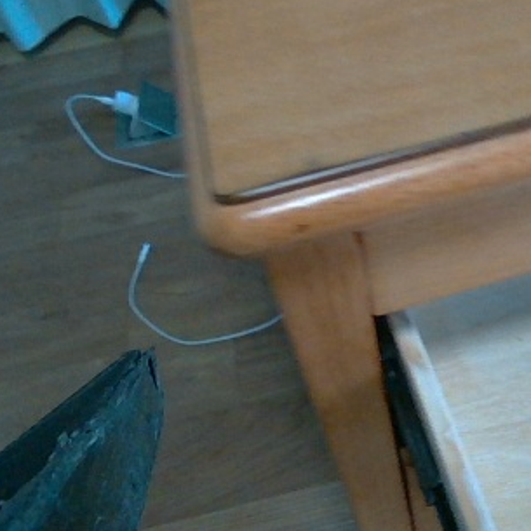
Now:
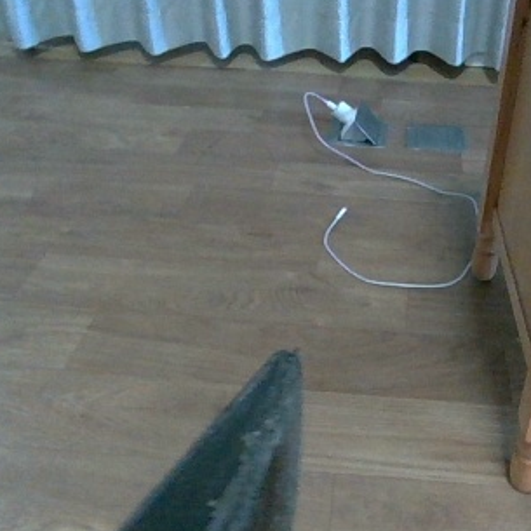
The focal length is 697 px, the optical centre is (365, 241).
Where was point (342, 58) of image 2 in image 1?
[112, 22]
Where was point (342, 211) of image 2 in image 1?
[144, 248]
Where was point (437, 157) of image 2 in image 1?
hidden
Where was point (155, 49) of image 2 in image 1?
out of view
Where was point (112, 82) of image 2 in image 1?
out of view
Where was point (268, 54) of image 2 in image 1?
[25, 41]
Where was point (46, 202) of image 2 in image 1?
out of view
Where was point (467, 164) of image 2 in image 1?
hidden
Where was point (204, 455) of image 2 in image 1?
on the gripper
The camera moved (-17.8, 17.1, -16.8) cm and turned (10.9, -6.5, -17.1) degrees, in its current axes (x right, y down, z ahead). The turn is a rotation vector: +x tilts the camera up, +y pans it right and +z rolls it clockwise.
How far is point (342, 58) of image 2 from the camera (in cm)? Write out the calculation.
In image 1: (112, 22)
Lens distortion: small
Corrected for the turn = (112, 22) rotated by (-10.9, 6.5, 17.1) degrees = (257, 116)
Parallax in x = 257 − 342 = -85 px
Pixels from centre = 257 − 365 = -108 px
Depth = (focal length × move right − pixels from centre × move ahead) / parallax = (697 × (-17.8) − (-108) × (-16.8)) / (-85) = (-12406.6 − 1814.4) / (-85) = -14221 / (-85) = 167.3 cm
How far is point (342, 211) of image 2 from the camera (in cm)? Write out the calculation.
In image 1: (144, 248)
Lens distortion: small
Corrected for the turn = (144, 248) rotated by (-10.9, 6.5, 17.1) degrees = (213, 325)
Parallax in x = 213 − 342 = -129 px
Pixels from centre = 213 − 365 = -152 px
Depth = (focal length × move right − pixels from centre × move ahead) / parallax = (697 × (-17.8) − (-152) × (-16.8)) / (-129) = (-12406.6 − 2553.6) / (-129) = -14960.2 / (-129) = 116.0 cm
